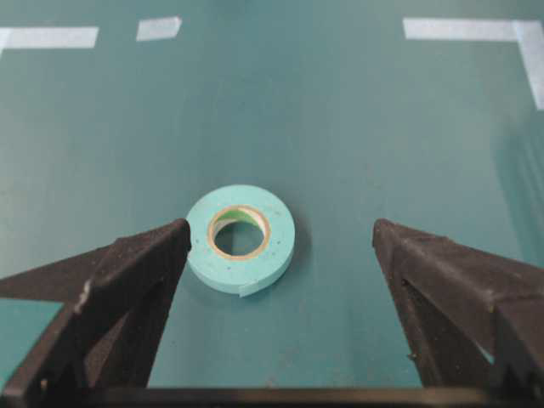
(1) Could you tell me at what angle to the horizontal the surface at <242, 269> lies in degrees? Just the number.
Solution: 3
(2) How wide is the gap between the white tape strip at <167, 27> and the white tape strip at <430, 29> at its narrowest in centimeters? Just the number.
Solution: 14.0
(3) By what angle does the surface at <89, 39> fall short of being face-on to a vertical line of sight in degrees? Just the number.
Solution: 0
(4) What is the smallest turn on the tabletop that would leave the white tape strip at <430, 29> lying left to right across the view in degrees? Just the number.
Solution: 2
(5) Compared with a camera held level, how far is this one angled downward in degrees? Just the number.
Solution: 59
